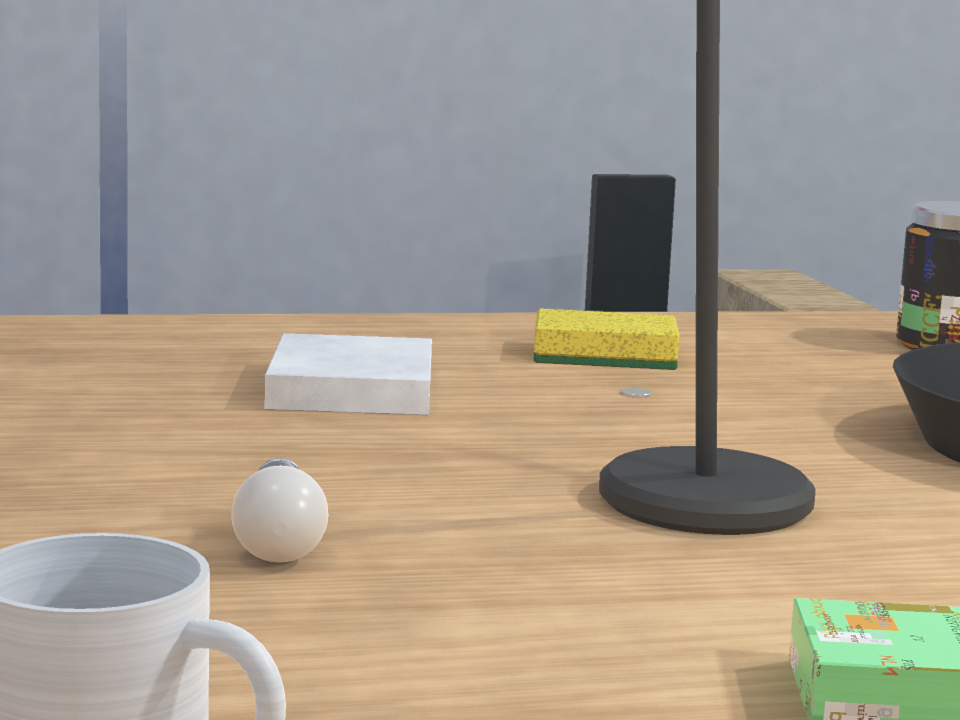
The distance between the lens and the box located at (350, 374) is 1.17 m.
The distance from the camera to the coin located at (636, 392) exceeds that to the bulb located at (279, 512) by 0.39 m.
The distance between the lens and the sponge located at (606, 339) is 1.32 m.
